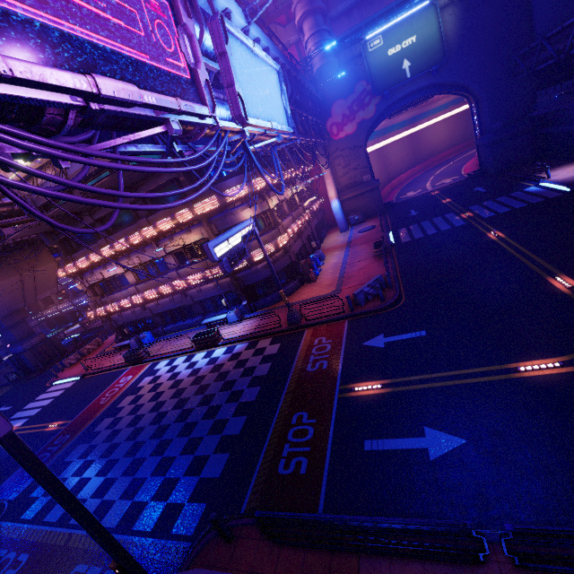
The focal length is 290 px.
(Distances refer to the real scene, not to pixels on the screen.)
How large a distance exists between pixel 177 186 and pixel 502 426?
22222 millimetres

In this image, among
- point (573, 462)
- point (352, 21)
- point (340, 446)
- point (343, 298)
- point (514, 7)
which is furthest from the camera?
point (352, 21)

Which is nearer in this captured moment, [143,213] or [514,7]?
[143,213]

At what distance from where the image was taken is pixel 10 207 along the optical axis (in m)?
31.4

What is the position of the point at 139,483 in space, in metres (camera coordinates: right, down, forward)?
(-6.03, 8.05, 11.73)

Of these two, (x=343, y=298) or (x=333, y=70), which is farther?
(x=333, y=70)

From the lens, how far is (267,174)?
16.2 meters

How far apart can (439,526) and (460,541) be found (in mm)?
1327

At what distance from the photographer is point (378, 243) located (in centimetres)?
2419

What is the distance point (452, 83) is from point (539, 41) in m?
9.48

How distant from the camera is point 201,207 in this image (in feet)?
66.5

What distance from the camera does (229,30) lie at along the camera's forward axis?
9.52m

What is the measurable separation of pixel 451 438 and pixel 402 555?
11.3 ft

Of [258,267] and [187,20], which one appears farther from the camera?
[258,267]

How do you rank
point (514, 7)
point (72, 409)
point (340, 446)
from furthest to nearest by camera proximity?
point (514, 7)
point (72, 409)
point (340, 446)

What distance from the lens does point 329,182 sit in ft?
120

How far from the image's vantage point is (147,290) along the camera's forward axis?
25.4 m

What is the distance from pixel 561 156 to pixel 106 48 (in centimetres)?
3950

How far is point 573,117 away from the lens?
25172 millimetres

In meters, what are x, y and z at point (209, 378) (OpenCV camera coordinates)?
(-4.67, 5.48, 17.27)

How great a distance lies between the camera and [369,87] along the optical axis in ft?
109

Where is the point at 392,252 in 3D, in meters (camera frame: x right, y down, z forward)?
(8.84, -2.90, 24.06)

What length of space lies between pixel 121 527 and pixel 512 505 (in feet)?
39.8
